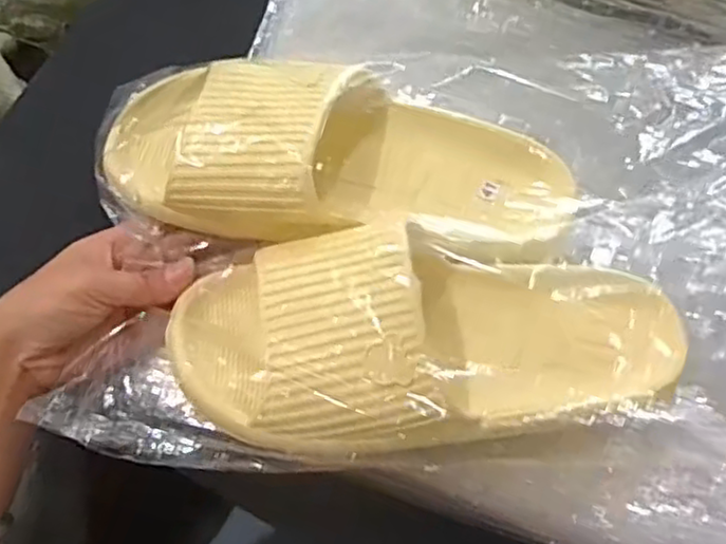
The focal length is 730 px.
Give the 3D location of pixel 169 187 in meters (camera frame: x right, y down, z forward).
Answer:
(-0.103, -0.045, 0.385)

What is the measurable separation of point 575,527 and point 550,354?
87 millimetres

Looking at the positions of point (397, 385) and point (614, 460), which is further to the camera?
point (614, 460)

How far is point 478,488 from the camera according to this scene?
37.0 centimetres

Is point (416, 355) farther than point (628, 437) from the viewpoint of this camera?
No

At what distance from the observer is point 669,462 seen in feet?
1.216

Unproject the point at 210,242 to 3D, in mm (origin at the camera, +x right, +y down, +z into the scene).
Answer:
(-85, -16, 404)

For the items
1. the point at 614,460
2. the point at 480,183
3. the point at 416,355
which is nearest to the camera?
the point at 416,355

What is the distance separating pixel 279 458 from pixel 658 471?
19.0 centimetres

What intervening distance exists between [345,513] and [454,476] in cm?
31.5

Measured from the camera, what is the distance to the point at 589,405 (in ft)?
1.207

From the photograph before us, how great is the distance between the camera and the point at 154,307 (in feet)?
1.261

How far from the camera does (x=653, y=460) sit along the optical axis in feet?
1.212

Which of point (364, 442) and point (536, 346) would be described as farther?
point (536, 346)

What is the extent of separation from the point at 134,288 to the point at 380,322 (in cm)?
13.6

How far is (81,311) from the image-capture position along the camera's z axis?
36.8 centimetres

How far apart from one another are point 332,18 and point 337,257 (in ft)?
0.575

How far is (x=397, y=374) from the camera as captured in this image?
1.082 feet

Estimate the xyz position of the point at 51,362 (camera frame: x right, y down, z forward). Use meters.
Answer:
(-0.161, 0.047, 0.370)

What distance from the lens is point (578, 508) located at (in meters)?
0.367

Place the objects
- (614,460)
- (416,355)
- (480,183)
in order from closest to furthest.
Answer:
1. (416,355)
2. (614,460)
3. (480,183)

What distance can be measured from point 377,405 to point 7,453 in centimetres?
19.7

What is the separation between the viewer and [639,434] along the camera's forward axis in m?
0.369
